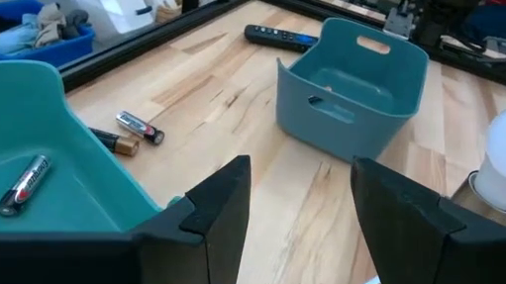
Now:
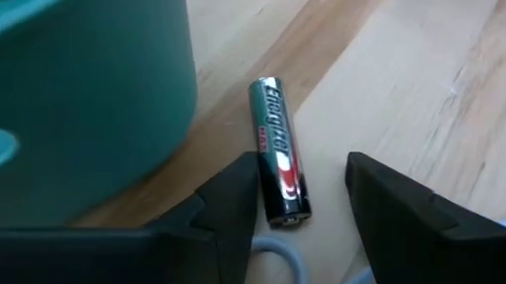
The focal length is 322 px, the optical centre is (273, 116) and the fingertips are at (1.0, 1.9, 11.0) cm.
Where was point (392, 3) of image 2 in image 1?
[263, 184]
